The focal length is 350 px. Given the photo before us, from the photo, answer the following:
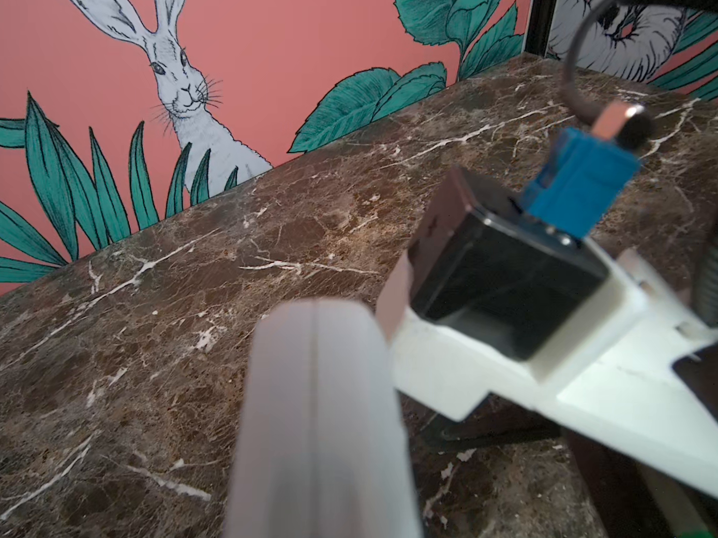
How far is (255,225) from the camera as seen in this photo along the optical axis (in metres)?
0.466

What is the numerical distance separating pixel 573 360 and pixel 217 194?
543mm

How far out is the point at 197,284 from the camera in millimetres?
409

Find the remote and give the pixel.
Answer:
(316, 430)

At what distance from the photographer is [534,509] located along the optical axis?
0.076 metres

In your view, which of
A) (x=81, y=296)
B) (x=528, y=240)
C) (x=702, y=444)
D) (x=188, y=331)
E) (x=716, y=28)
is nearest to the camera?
(x=528, y=240)

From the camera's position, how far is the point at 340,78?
578 mm

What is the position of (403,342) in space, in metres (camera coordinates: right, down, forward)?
(0.009, 0.014, 0.073)

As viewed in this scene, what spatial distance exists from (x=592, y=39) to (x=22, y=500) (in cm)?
97.8

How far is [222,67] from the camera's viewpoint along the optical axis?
18.97 inches

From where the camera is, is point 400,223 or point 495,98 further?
point 495,98

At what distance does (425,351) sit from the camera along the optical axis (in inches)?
2.90

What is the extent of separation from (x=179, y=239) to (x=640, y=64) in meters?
0.784

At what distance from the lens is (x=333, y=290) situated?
0.374m

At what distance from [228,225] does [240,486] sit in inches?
17.66

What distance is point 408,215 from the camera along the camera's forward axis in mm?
435

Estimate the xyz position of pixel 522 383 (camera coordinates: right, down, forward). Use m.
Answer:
(0.034, 0.022, 0.075)

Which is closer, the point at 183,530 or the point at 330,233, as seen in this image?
the point at 183,530
